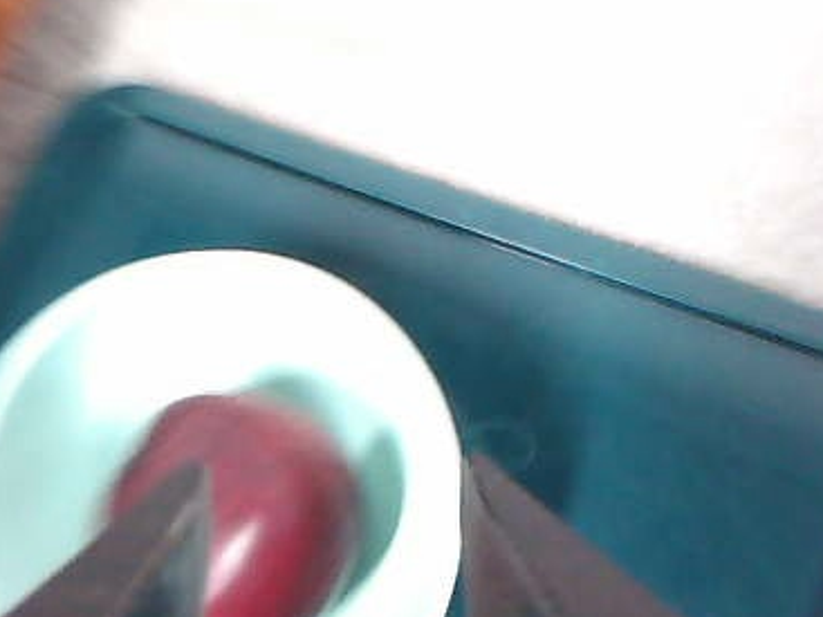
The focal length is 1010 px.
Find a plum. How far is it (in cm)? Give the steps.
Location: (247, 521)
Opposite edges: (172, 404), (311, 616)
Span in the image = √((311 - 172)² + (616 - 404)²) = 254 px
True span ≈ 5.8 cm
Depth = focal length · true span / span in the image = 1010 · 5.8 / 254 = 23.1 cm
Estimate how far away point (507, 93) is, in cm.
30.1
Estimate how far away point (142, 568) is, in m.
0.094
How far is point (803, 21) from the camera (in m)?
0.287
